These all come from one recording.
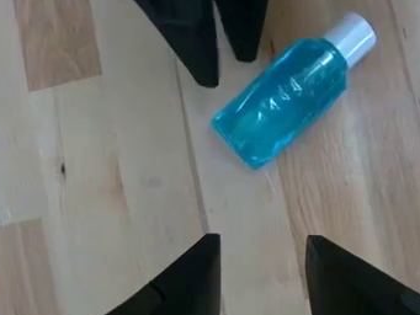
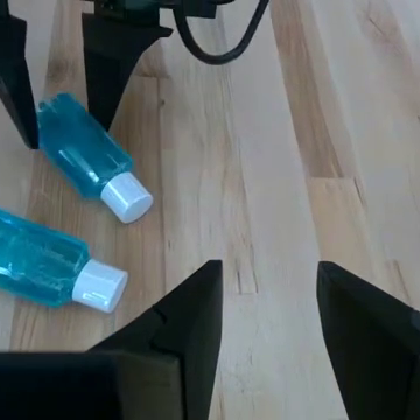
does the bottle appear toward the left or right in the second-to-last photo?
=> right
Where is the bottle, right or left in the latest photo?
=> left
